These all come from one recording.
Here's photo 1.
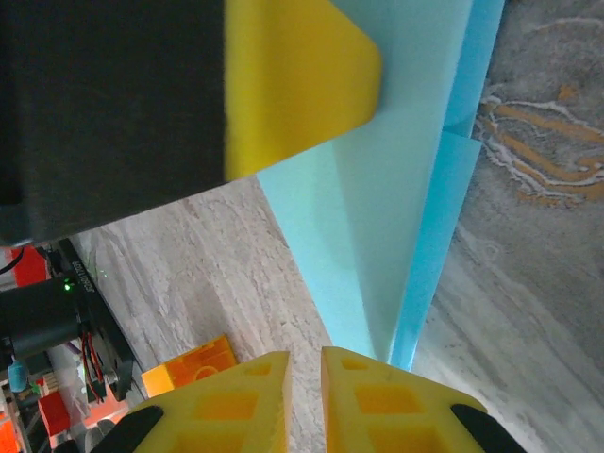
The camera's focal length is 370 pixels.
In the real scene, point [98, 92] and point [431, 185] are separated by 0.070 m, point to point.
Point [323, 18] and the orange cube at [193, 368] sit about 0.150 m from each other.
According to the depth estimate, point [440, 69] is 0.079 m from the camera.
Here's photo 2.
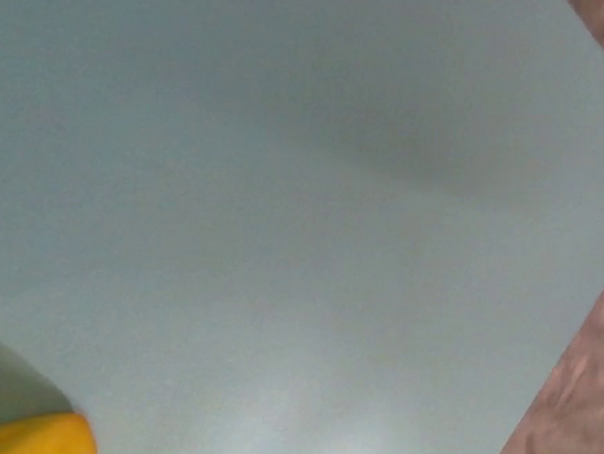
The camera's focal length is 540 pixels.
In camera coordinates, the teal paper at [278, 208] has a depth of 0.095 m.
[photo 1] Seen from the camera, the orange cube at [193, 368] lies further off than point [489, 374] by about 0.075 m.
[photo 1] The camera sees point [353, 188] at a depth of 0.103 m.
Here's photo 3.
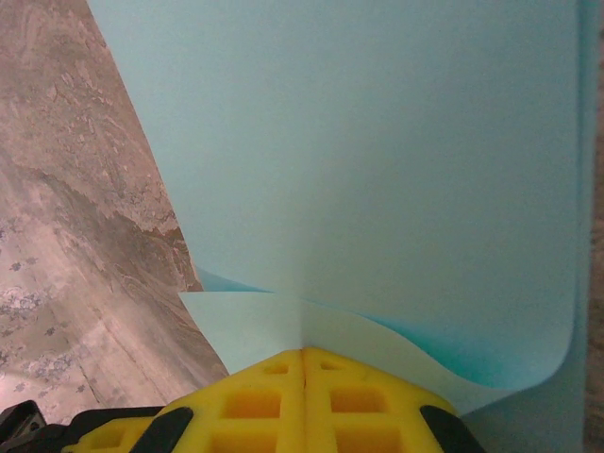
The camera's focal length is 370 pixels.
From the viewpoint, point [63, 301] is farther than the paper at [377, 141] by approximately 0.350 m.
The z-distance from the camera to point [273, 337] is 0.103 m.
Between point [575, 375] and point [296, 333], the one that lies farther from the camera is point [296, 333].
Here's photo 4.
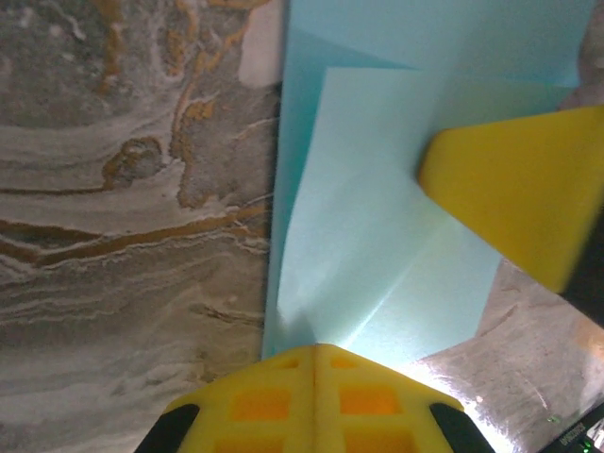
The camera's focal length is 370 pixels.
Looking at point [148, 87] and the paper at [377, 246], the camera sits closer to point [148, 87].
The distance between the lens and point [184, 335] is 0.077 m.
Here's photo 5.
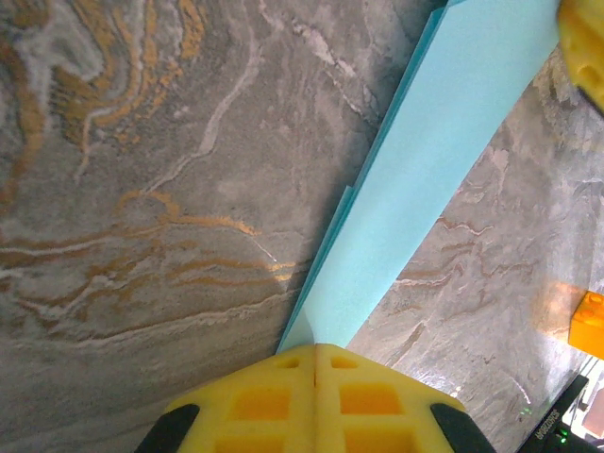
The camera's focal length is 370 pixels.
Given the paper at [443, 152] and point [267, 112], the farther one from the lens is the paper at [443, 152].
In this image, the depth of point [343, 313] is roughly 0.094 m.
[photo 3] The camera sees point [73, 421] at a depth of 0.131 m.
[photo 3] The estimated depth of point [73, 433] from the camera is 0.125 m.
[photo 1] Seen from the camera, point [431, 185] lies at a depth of 0.087 m.
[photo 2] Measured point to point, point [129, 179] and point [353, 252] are 0.045 m apart.
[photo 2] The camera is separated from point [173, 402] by 0.101 m.
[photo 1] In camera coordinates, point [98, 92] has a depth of 0.048 m.
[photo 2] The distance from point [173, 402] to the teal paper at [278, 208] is 0.041 m.
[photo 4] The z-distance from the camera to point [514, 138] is 0.072 m.
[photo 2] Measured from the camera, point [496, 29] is 0.102 m away.
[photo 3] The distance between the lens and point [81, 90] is 0.128 m.
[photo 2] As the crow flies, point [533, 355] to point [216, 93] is 0.121 m.
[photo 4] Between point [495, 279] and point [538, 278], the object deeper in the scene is point [495, 279].
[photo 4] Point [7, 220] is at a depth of 0.053 m.
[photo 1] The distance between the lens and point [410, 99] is 0.085 m.
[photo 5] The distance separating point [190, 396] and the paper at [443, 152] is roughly 0.085 m.
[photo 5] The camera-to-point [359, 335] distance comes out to 0.105 m.
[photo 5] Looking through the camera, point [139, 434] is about 0.069 m away.
